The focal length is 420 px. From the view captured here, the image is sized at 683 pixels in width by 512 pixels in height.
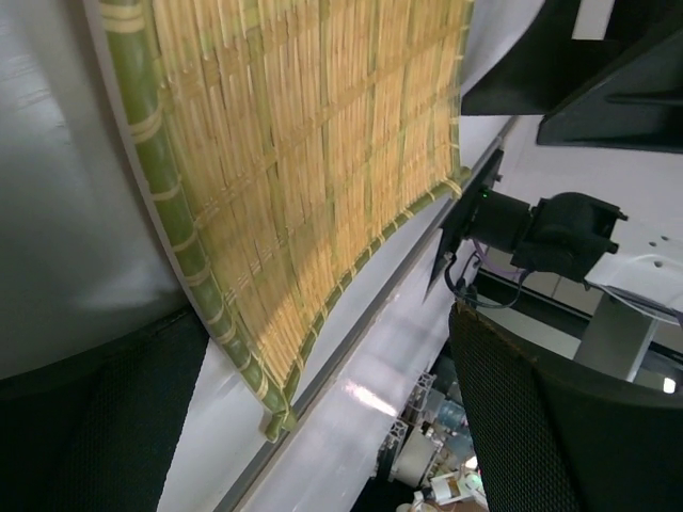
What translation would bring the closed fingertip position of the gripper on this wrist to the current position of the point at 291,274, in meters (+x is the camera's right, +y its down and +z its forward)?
(-0.015, -0.010, 0.032)

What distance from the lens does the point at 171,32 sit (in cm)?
9.4

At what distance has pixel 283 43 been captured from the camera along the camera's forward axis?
0.126m

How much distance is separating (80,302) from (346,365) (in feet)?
0.769

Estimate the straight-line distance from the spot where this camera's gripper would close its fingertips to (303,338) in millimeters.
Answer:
63

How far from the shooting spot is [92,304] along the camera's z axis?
0.106 m

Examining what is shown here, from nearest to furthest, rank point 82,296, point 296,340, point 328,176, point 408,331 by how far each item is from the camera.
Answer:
1. point 82,296
2. point 328,176
3. point 296,340
4. point 408,331

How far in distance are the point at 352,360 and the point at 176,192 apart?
0.835 feet

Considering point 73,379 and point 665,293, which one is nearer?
point 73,379

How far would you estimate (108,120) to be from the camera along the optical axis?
0.298 ft

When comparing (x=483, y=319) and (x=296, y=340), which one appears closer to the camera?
(x=483, y=319)

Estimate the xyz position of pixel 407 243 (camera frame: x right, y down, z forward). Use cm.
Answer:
(5.5, -1.4, 35.4)

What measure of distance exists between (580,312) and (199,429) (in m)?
3.566

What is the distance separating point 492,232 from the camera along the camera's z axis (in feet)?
1.549

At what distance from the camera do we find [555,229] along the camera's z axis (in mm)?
424

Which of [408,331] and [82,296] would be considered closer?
[82,296]

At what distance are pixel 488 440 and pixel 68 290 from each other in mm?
110

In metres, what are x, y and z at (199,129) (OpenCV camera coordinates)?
(-0.038, -0.035, 0.111)

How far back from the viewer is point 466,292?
0.829m

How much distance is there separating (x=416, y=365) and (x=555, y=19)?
56.2 cm

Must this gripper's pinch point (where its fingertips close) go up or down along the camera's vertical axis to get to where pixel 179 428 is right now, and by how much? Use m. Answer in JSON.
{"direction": "down", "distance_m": 0.033}

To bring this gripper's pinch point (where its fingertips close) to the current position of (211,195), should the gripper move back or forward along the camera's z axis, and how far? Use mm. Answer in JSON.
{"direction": "back", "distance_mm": 26}

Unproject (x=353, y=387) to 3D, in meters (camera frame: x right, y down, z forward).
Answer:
(0.011, 0.116, 0.380)

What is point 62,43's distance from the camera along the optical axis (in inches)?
3.05

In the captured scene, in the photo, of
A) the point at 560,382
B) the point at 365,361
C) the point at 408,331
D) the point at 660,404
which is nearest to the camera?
the point at 660,404

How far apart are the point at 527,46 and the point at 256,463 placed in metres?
0.319

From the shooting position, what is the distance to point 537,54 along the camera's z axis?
0.279 m
